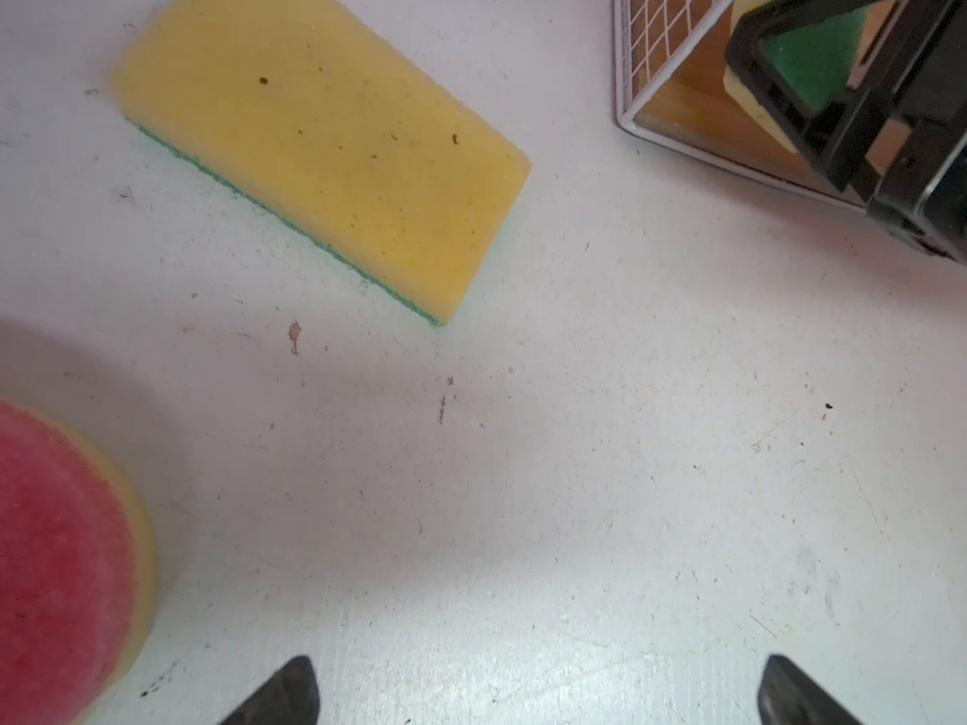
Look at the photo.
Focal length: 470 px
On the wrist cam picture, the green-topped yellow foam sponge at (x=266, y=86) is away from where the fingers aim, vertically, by 11 cm up.
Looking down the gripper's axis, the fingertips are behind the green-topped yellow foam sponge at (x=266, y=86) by 12 cm.
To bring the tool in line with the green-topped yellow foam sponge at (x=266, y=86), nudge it left.
